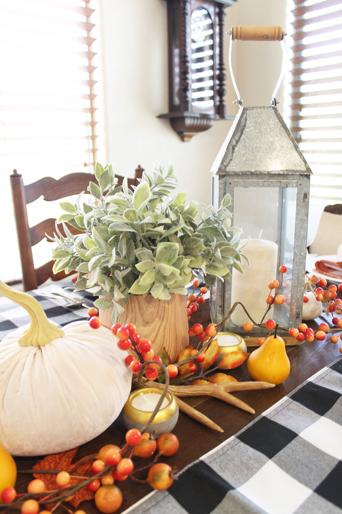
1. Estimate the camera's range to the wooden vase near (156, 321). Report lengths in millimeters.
890 mm
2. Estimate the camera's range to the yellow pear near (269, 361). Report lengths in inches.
35.0 in
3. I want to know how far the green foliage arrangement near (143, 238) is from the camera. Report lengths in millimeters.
861 mm
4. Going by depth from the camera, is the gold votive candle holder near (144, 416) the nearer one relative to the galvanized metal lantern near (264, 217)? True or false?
True
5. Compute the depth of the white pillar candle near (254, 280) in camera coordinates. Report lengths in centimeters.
103.2 cm
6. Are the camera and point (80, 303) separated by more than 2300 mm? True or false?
False
